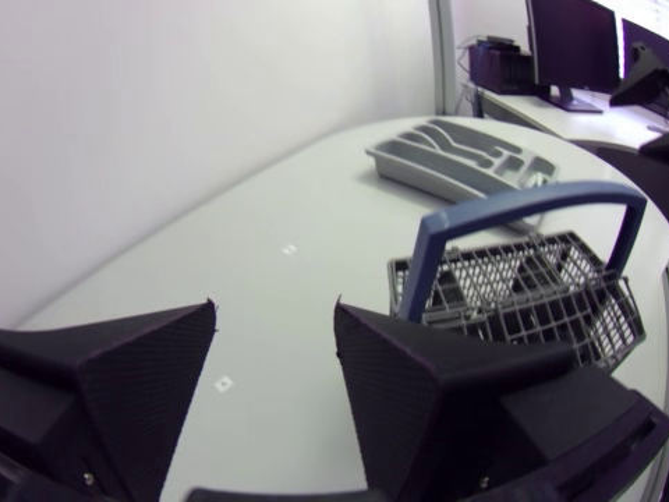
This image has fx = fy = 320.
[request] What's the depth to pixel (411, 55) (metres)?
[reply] Roughly 1.071 m
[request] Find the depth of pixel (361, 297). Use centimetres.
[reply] Roughly 39.8 cm
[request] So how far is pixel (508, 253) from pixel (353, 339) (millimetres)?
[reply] Roughly 225 mm
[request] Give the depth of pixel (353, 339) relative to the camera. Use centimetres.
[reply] Roughly 9.1 cm
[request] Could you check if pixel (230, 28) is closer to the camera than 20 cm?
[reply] No
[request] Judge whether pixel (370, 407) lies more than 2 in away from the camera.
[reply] Yes
